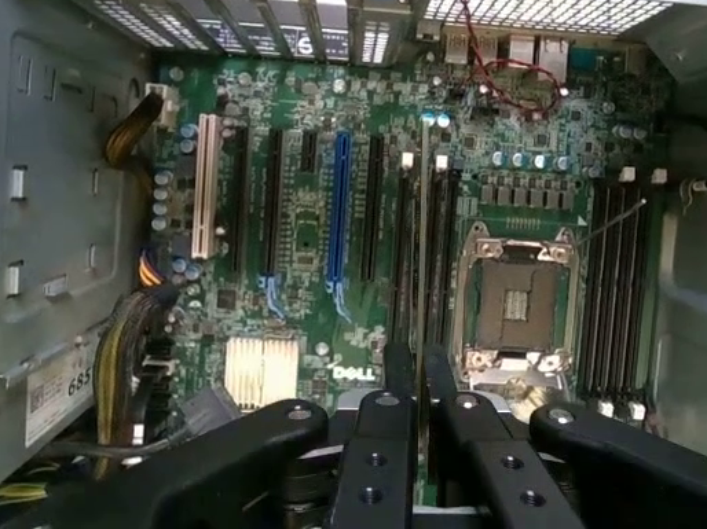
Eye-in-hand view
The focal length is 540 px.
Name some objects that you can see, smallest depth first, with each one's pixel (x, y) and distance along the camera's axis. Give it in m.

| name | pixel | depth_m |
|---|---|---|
| black yellow cable bundle | [120, 351] | 0.254 |
| black yellow cable bundle | [120, 146] | 0.268 |
| black yellow cable bundle | [149, 274] | 0.303 |
| green motherboard | [308, 219] | 0.337 |

